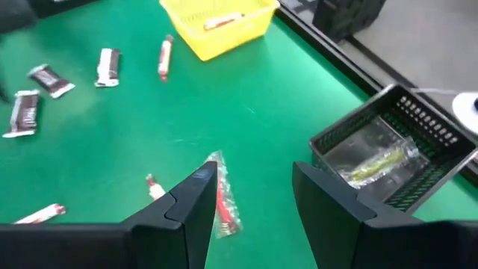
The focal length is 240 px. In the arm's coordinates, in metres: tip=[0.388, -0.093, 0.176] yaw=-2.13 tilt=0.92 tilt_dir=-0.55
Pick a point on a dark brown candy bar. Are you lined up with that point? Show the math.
Dark brown candy bar: at (22, 119)
Where the gripper would land if lowered vertically: (251, 238)
Error right in the picture ~ -0.299 m
Error up in the picture ~ 0.142 m
Picture right, in the arm's axes = (cos(yaw), sin(yaw)) = (cos(-2.13), sin(-2.13)) = (-0.531, -0.848)
Picture up, in the arm's axes = (-sin(yaw), cos(yaw)) = (0.848, -0.531)
Move = error right * picture right + error up * picture up = -0.299 * (-0.531, -0.848) + 0.142 * (0.848, -0.531) = (0.279, 0.178) m
New position = tip + move = (0.388, -0.093) + (0.279, 0.178) = (0.667, 0.085) m
Length of the move = sqrt(0.279**2 + 0.178**2) = 0.331 m
Lined up (within 0.02 m)? 0.331 >= 0.02, so no
